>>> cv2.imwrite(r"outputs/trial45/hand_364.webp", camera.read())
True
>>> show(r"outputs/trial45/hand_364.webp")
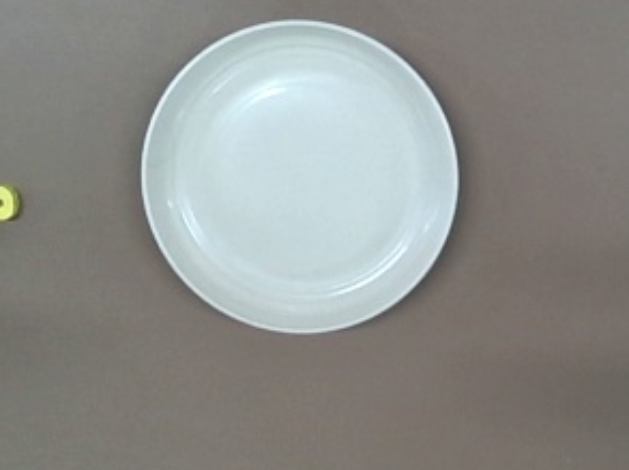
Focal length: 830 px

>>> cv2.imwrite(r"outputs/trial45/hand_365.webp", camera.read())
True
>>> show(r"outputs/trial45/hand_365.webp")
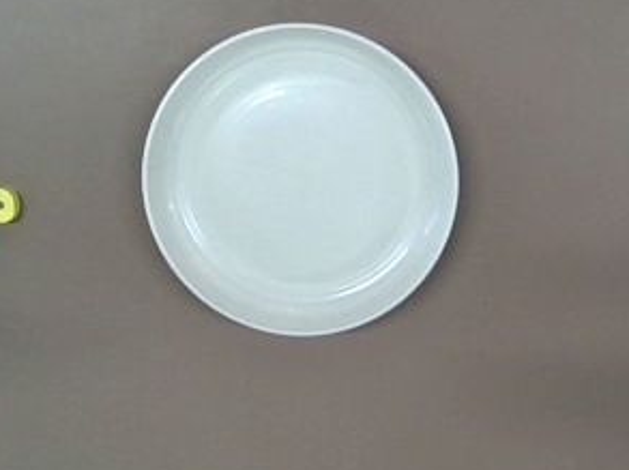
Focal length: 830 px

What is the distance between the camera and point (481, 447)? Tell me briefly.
Measured from the camera, point (481, 447) is 57.3cm away.
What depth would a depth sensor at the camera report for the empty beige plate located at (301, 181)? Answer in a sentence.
Measured from the camera, the empty beige plate located at (301, 181) is 54.6cm away.
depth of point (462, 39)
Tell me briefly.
In this image, the depth of point (462, 39) is roughly 52.3cm.
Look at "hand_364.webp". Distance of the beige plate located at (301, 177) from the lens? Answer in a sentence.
The beige plate located at (301, 177) is at a depth of 54.5cm.
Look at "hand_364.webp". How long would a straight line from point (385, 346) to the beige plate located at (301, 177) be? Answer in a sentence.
The beige plate located at (301, 177) lies at a distance from point (385, 346) of about 12.9cm.
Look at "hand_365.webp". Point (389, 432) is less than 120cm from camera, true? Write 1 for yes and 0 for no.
1
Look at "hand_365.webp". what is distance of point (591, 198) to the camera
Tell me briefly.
The depth at point (591, 198) is 53.3cm.
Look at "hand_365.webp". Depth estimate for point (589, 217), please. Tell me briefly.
The camera is separated from point (589, 217) by 53.6cm.
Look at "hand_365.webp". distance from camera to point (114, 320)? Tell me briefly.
The distance from the camera to point (114, 320) is 58.3cm.
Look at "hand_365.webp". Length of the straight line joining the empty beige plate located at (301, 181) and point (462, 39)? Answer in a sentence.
The direct distance between the empty beige plate located at (301, 181) and point (462, 39) works out to 13.8cm.
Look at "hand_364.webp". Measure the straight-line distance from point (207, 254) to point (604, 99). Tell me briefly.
Point (207, 254) and point (604, 99) are 27.8cm apart.
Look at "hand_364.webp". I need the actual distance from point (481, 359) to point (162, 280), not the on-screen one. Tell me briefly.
The Euclidean distance from point (481, 359) to point (162, 280) measures 22.3cm.
